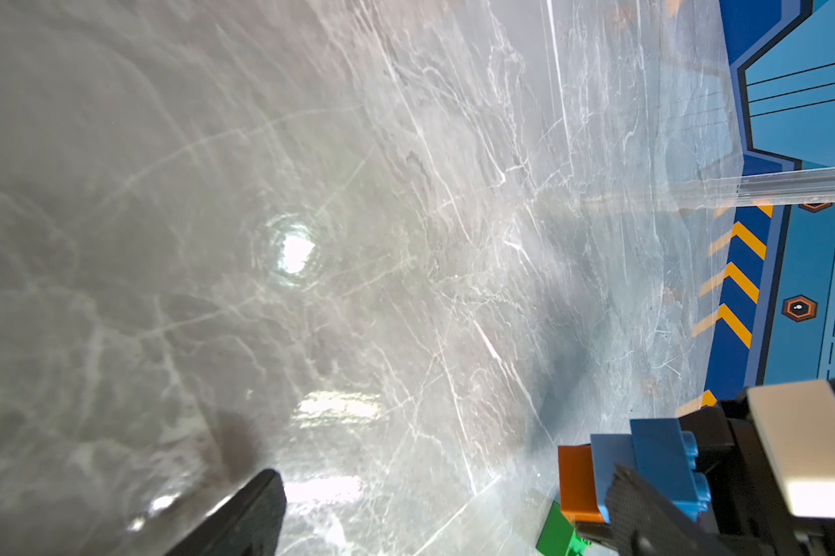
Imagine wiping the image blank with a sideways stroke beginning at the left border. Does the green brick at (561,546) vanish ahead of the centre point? No.
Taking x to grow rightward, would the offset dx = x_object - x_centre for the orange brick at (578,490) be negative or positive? Positive.
